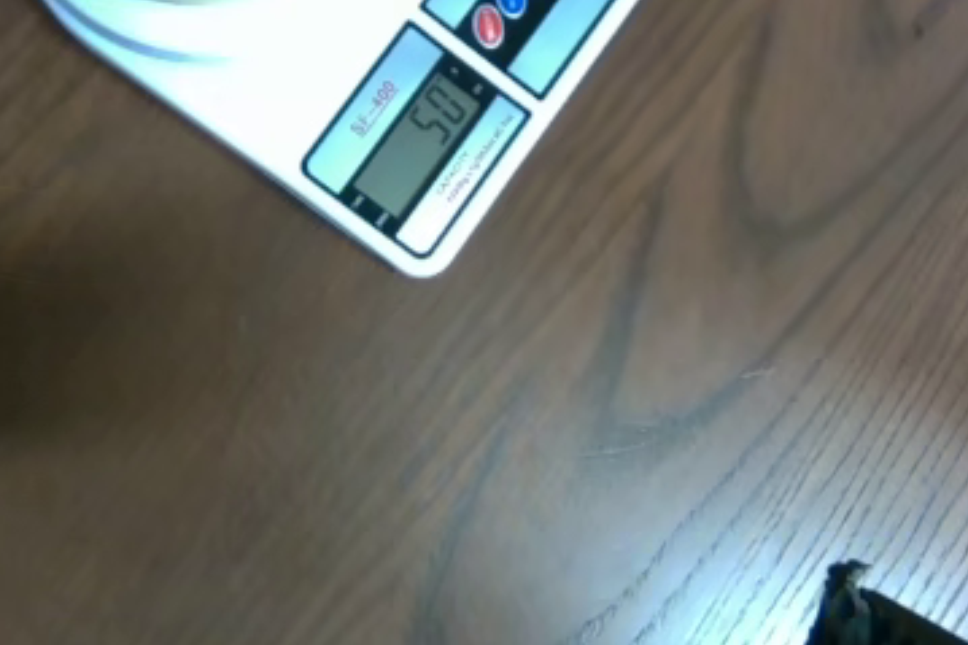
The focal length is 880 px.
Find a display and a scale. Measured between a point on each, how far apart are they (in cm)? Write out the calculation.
Display: pixel (443, 109), depth ≈ 31.2 cm
Scale: pixel (384, 74), depth ≈ 31.0 cm
Gap across the image ≈ 2.4 cm
Depth gap = 31.2 - 31.0 = 0.2 cm
Distance = sqrt(gap across the image^2 + depth gap^2) = sqrt(2.4^2 + 0.2^2) = 2.4 cm
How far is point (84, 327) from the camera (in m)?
0.32
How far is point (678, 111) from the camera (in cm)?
33.5
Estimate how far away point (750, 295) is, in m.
0.33
